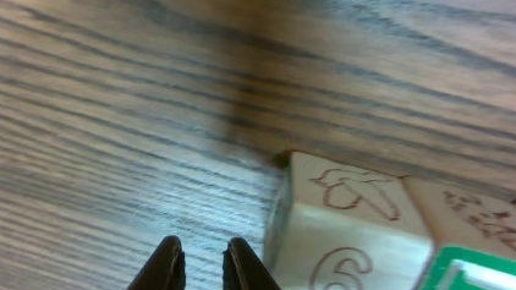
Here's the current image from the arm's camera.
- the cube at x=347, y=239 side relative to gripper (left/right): right
